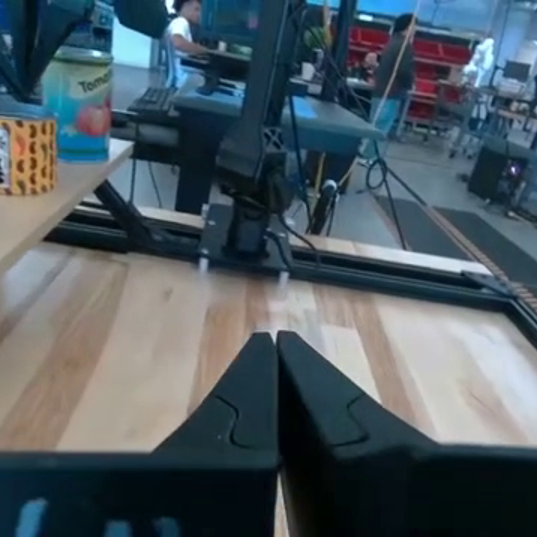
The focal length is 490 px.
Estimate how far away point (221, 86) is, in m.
1.181
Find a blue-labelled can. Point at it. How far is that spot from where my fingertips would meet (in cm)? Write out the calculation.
Where the fingertips would meet: pixel (271, 357), depth ≈ 10.9 cm
Blue-labelled can: pixel (75, 81), depth ≈ 43.6 cm
Ahead = object depth − fingertip depth = 43.6 − 10.9 = 32.7 cm
Right of the fingertips ≈ -14.4 cm
Down from the fingertips ≈ -19.3 cm
Straight-line distance = √(ahead² + right² + down²) = √(32.7² + (-14.4)² + (-19.3)²) = 40.6 cm
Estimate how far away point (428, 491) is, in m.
0.040
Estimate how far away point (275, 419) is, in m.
0.073
